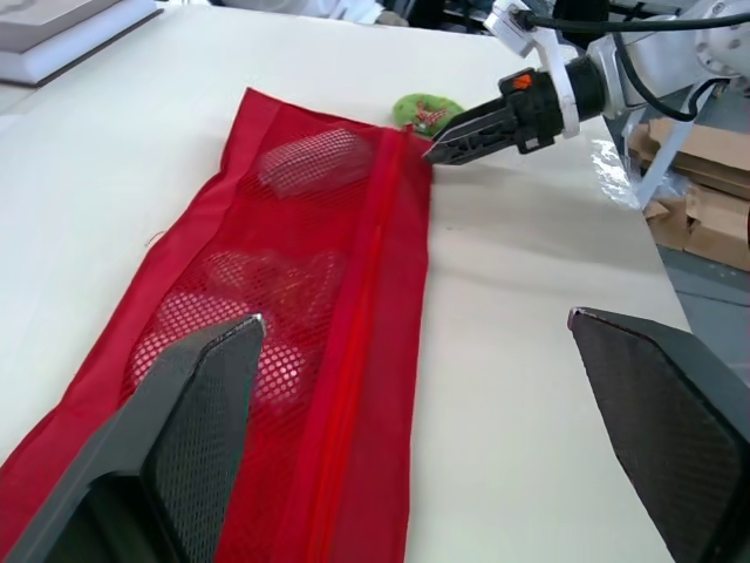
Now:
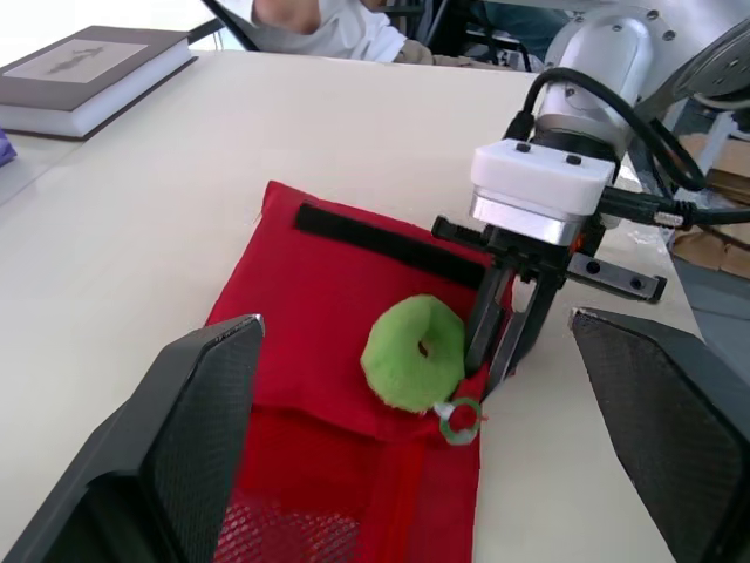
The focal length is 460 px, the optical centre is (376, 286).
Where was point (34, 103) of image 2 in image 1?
out of view
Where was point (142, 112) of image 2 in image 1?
[103, 60]
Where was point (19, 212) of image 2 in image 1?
out of view
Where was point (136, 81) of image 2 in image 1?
[96, 28]
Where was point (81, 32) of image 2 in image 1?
out of view
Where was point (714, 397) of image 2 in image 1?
on the gripper
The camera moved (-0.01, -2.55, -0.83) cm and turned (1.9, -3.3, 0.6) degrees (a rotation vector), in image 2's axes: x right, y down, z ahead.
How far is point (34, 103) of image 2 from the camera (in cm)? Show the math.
In image 1: out of view, so can't triangulate
Depth ≈ 48.7 cm
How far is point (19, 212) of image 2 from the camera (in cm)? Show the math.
In image 1: out of view, so can't triangulate
Depth ≈ 39.8 cm
